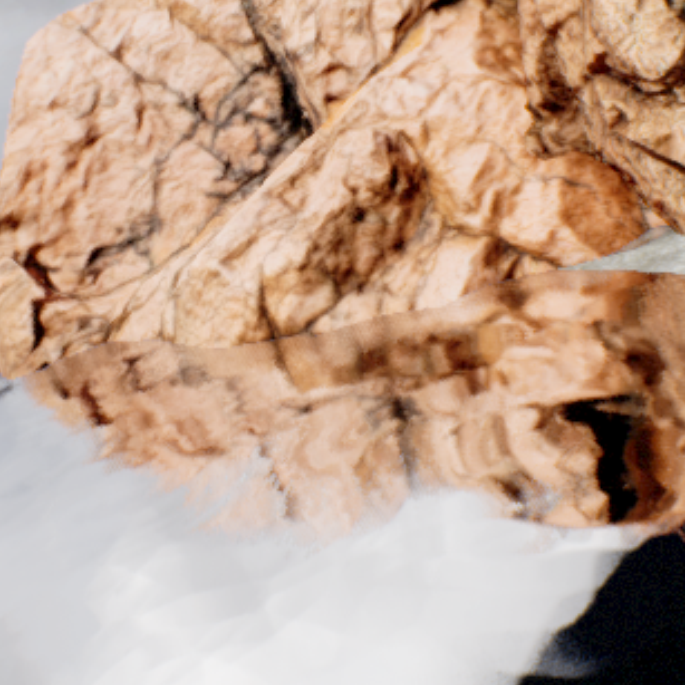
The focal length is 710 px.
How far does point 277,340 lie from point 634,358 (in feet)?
57.2

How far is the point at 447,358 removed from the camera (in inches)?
1032

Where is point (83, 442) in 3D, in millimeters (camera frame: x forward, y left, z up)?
(29424, 10878, -4086)

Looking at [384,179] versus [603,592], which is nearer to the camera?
[603,592]

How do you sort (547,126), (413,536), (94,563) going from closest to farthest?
(413,536), (94,563), (547,126)

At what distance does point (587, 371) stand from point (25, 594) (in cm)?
1661

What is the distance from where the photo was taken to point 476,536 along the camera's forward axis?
53.1 ft

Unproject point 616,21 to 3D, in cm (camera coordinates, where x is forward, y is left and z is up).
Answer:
(2509, -934, 1123)

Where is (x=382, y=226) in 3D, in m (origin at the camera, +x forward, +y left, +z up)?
(35.36, -1.81, 5.88)

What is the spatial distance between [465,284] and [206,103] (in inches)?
1330

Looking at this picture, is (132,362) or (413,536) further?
(132,362)

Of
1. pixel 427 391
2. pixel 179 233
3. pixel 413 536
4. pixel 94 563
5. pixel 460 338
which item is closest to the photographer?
pixel 413 536

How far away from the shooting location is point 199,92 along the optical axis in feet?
186

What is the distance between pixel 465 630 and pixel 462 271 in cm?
2146

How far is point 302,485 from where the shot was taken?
2051 cm

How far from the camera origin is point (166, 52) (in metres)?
57.4

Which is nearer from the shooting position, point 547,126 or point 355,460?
point 355,460

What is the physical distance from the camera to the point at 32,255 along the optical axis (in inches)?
2157

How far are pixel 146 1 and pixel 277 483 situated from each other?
53956 millimetres

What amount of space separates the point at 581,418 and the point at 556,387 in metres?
2.12

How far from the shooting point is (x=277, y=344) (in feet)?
113

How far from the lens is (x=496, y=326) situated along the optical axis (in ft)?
91.1

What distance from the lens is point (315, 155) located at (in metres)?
41.8
